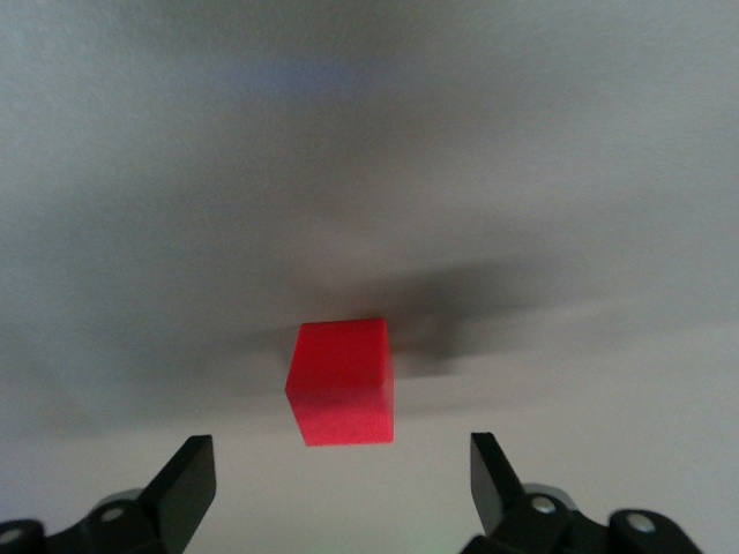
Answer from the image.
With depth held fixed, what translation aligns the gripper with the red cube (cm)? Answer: left: 0.1 cm and up: 2.3 cm
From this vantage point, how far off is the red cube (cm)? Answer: 16.1 cm
